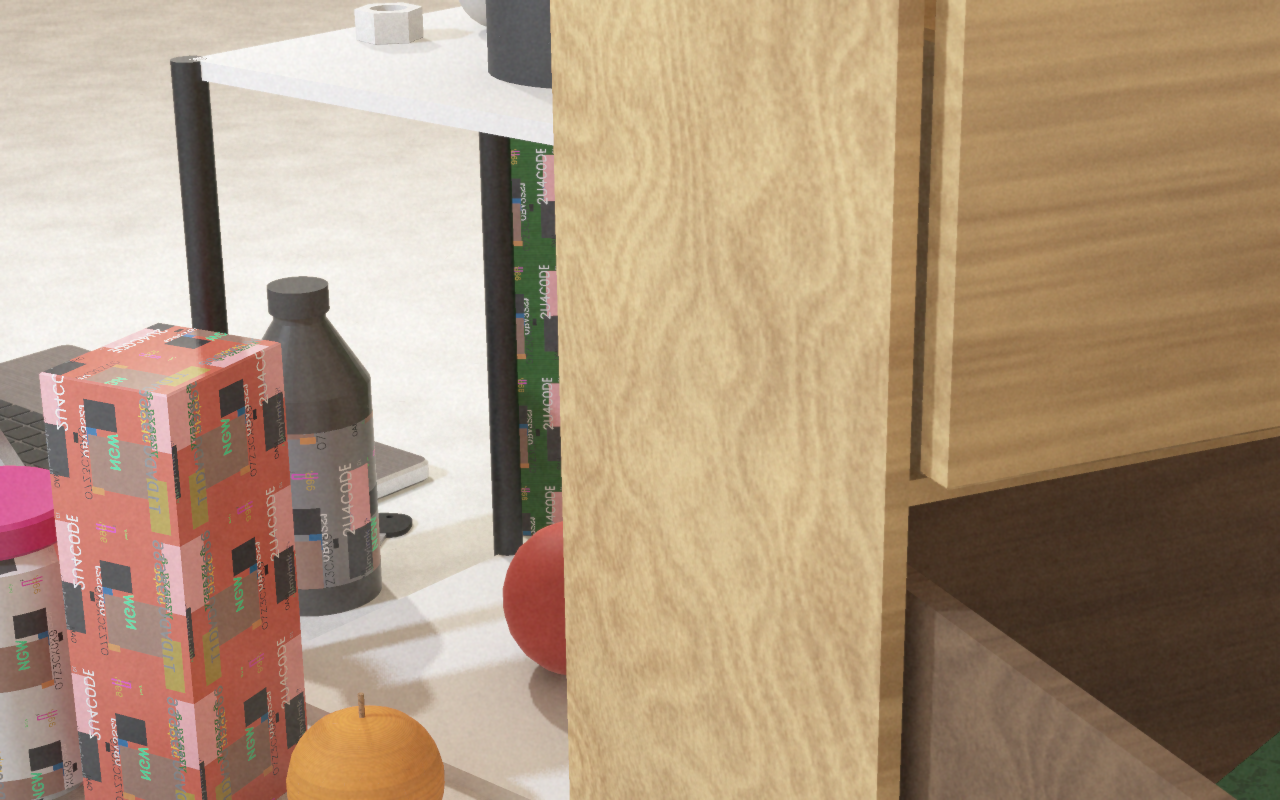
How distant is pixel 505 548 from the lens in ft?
3.77

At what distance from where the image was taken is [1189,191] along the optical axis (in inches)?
20.21

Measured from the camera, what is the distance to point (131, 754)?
2.933 ft

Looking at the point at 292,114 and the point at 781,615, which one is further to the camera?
the point at 292,114

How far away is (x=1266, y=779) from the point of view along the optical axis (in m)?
0.58

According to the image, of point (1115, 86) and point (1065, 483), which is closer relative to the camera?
point (1115, 86)

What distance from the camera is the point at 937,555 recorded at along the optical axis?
2.008 feet

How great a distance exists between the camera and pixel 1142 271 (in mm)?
515

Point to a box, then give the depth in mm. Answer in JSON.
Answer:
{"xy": [178, 564], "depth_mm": 849}

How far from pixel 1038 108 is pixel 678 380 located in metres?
0.16

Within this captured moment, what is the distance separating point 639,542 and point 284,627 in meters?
0.30

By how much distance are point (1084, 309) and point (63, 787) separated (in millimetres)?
572

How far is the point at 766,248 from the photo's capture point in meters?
0.56

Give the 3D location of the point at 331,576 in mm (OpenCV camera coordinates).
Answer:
(-153, 88, 1097)

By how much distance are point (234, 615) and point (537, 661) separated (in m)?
0.17

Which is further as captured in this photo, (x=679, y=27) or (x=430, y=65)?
(x=430, y=65)

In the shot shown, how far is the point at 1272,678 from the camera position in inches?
26.78

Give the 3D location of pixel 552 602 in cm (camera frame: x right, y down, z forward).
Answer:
(-3.9, 9.0, 98.2)
